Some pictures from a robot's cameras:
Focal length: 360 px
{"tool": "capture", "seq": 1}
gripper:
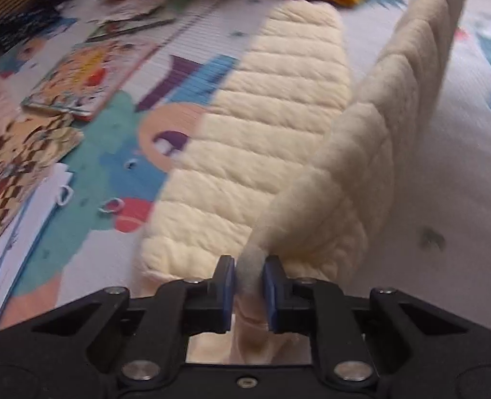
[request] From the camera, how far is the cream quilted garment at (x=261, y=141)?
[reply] 36.7 centimetres
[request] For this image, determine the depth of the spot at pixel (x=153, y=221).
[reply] 33.4 centimetres
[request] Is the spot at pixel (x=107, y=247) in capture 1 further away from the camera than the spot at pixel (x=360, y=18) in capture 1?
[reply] No
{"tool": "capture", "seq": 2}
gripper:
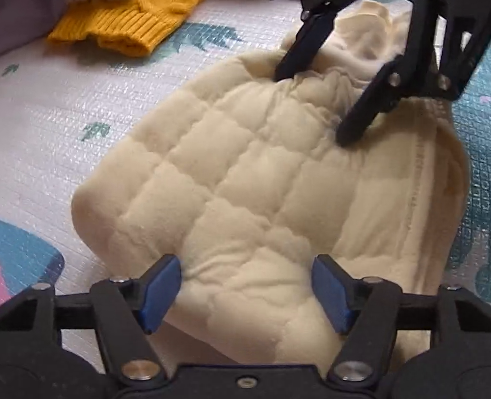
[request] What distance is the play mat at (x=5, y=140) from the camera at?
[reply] 26.6 centimetres
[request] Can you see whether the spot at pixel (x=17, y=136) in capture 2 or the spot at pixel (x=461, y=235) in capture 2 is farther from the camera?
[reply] The spot at pixel (x=17, y=136) in capture 2
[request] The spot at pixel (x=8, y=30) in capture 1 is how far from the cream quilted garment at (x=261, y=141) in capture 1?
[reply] 108.8 centimetres
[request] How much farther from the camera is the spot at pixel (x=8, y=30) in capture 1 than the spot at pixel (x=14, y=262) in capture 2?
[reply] 70.2 centimetres
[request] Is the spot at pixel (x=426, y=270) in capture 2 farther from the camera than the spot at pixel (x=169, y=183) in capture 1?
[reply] No
